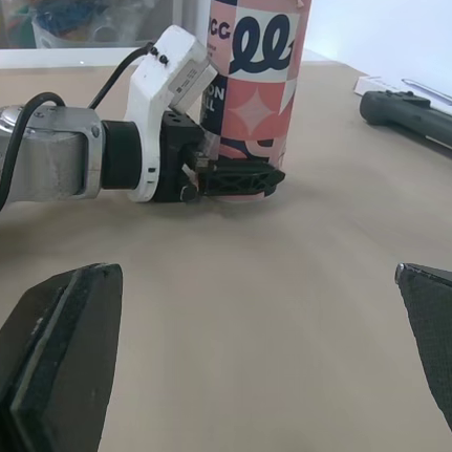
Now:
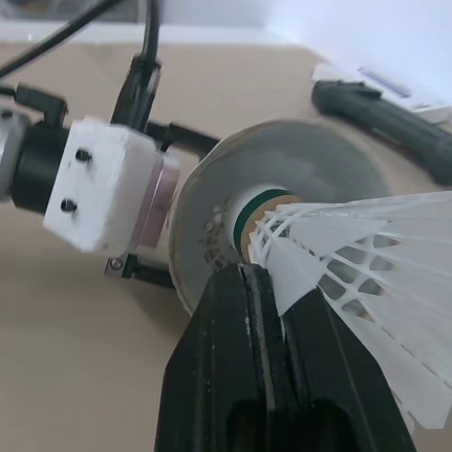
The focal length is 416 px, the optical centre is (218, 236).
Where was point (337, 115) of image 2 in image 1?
[387, 125]
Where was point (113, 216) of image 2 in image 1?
moved
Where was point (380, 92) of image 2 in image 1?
[428, 101]
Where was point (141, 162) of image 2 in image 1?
moved
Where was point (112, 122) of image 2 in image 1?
moved
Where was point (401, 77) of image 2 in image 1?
[445, 86]
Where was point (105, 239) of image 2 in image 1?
moved
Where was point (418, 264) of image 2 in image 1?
out of view
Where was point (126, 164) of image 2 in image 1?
moved
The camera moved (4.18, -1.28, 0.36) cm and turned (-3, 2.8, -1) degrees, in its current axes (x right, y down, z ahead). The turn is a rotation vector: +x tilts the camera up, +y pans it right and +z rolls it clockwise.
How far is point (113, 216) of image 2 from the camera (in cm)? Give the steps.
Same point in image 1: it moved, so can't triangulate
Estimated depth ≈ 15.4 cm
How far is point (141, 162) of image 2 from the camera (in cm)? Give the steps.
Same point in image 1: it moved, so can't triangulate
Estimated depth ≈ 15.5 cm
